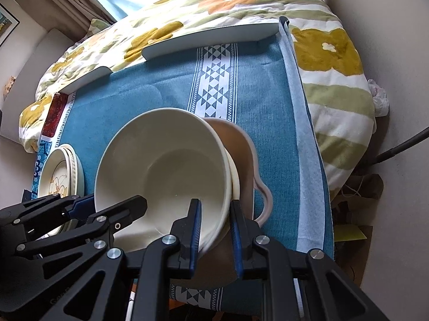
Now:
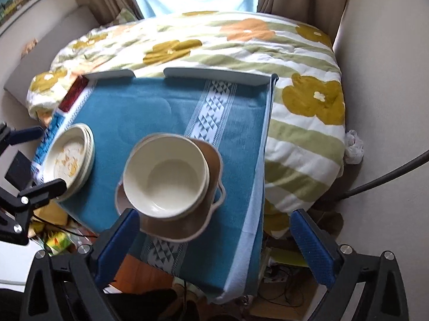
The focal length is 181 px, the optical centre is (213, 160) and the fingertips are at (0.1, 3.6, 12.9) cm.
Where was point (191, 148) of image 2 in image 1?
[194, 123]
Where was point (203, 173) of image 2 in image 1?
[222, 161]
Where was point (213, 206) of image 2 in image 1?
[257, 221]
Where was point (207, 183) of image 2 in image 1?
[235, 180]
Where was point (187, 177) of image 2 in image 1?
[202, 175]
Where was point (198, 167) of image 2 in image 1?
[213, 154]
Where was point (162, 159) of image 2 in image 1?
[157, 155]
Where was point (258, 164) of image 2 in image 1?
[301, 135]
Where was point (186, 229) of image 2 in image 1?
[220, 257]
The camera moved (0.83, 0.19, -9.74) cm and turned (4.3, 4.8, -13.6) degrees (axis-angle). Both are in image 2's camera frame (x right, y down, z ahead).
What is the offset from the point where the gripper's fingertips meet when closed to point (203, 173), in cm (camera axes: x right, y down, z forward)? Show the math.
Same point in image 1: (222, 161)
Lens distortion: small
Corrected for the turn = (222, 161) rotated by (-4.3, -4.8, 13.6) degrees = (205, 175)
Shift in x = 205 − 203 = 2 px, too small to triangulate
Depth ≈ 22.8 cm
Right of the camera = (x − centre x) × depth / focal length = (203 − 213) × 22.8 / 181 = -1.3 cm
Down from the camera = (y − centre y) × depth / focal length = (173 − 160) × 22.8 / 181 = 1.6 cm
From the fingertips = (right, down, depth) − fingertips = (-1.3, 1.6, 22.8) − (0.1, 3.6, 12.9) = (-1.4, -2.0, 9.9) cm
Would closing now pinch that exact spot? no
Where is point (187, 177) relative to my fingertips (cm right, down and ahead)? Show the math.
Same point in image 1: (202, 175)
Lens distortion: small
Corrected for the turn = (202, 175) rotated by (-4.3, -4.8, 13.6) degrees = (182, 184)
Shift in y = 184 − 177 = 7 px, too small to triangulate
Depth ≈ 25.1 cm
Right of the camera = (x − centre x) × depth / focal length = (187 − 213) × 25.1 / 181 = -3.6 cm
Down from the camera = (y − centre y) × depth / focal length = (177 − 160) × 25.1 / 181 = 2.4 cm
From the fingertips = (right, down, depth) − fingertips = (-3.6, 2.4, 25.1) − (0.1, 3.6, 12.9) = (-3.7, -1.2, 12.2) cm
Would closing now pinch that exact spot? no
